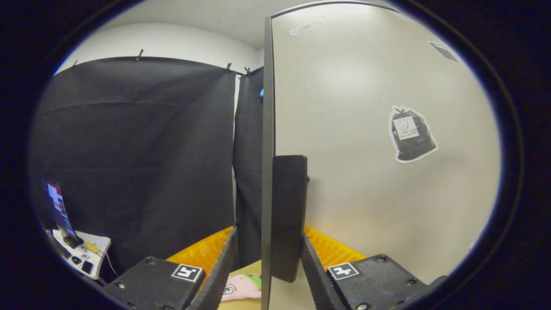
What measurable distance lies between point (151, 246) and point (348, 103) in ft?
3.771

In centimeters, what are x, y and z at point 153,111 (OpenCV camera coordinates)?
(-72.9, -32.4, 72.3)

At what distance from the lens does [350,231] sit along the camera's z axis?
0.390 feet

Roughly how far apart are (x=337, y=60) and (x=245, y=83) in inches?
42.66

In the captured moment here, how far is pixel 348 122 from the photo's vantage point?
134 mm

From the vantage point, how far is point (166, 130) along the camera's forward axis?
73.0 cm

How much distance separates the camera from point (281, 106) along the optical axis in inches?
7.20

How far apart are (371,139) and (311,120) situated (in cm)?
6.4

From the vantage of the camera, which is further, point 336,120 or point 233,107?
point 233,107

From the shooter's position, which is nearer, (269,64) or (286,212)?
(286,212)

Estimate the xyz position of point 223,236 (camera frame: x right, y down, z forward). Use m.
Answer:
(-0.043, 0.077, 0.111)

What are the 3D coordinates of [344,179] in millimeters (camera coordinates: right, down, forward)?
(62, 24, 131)

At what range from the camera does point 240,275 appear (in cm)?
44.5

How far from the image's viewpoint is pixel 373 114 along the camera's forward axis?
0.119 meters

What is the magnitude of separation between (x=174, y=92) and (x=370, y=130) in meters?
1.084

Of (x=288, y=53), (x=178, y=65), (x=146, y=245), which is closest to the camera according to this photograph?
(x=288, y=53)

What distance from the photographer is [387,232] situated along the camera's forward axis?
9.8 centimetres

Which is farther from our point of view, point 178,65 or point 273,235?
point 178,65

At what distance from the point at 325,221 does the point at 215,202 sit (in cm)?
86.5

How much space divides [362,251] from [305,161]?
114 millimetres

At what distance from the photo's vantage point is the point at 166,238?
586mm

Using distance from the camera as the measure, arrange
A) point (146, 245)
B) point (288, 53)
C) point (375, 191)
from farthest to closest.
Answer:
point (146, 245)
point (288, 53)
point (375, 191)

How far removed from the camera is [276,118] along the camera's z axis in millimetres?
185
